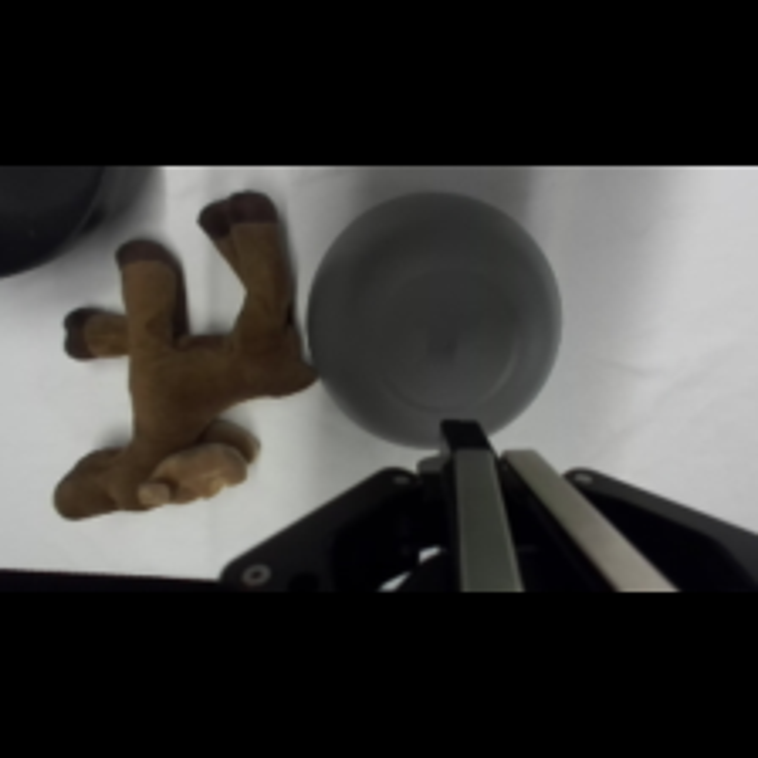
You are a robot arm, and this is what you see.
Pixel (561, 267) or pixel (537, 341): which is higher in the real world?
Pixel (537, 341).
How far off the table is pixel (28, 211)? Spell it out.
Zero centimetres.
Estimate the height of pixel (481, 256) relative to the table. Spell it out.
Five centimetres.
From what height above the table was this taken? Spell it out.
Twenty-nine centimetres.
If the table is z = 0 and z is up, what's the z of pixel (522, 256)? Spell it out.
Four centimetres.
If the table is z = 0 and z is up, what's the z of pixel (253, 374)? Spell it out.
Four centimetres.
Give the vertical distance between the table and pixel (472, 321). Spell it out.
Six centimetres.
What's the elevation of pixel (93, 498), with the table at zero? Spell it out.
Five centimetres.
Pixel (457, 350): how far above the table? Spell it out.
Six centimetres.
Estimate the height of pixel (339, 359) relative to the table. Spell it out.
Five centimetres.
